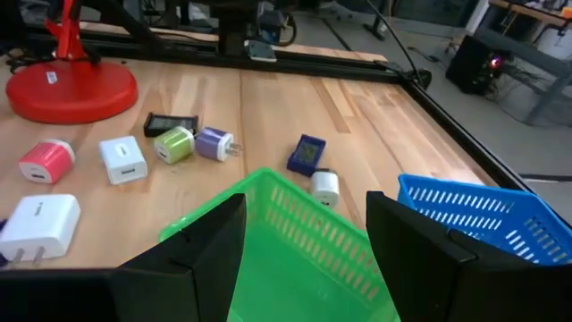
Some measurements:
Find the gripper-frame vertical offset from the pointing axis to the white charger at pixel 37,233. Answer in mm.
That's 72mm down, gripper frame.

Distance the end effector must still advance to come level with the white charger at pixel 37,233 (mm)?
Roughly 84mm ahead of the tips.

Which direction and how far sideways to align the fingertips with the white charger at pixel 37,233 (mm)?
My estimate is 194mm left.

